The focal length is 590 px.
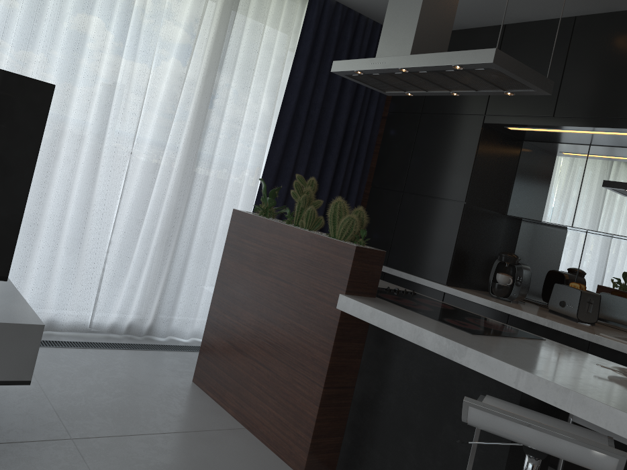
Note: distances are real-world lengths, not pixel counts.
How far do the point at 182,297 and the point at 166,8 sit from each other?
1.87 meters

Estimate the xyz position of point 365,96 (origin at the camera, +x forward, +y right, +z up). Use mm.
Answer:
(4537, 404, 1076)

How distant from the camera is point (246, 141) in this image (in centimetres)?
405

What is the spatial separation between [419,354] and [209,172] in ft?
6.93

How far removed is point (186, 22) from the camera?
366 centimetres

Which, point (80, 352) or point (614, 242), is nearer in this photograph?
point (80, 352)

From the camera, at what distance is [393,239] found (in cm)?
438

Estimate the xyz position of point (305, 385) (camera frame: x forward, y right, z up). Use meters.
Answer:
(2.56, -0.03, -0.63)

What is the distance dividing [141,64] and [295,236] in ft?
5.24

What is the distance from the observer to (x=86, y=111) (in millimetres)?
3367

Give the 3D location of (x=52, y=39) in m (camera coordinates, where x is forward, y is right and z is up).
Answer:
(3.19, -1.44, 1.07)

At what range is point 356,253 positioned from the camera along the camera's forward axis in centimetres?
244

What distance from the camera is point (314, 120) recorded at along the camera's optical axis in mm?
4260

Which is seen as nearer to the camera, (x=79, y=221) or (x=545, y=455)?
(x=545, y=455)

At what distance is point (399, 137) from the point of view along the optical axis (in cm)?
448

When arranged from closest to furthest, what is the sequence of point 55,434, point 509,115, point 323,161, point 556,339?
point 55,434, point 556,339, point 509,115, point 323,161

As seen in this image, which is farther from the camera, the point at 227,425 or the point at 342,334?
the point at 227,425

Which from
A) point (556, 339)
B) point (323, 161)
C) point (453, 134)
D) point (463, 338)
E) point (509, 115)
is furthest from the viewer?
point (323, 161)

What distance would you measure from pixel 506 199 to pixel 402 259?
2.79 ft

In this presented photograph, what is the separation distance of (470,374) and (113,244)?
7.75 ft

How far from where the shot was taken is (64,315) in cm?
353

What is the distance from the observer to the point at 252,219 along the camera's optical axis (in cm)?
308

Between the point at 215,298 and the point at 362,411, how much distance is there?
109 centimetres
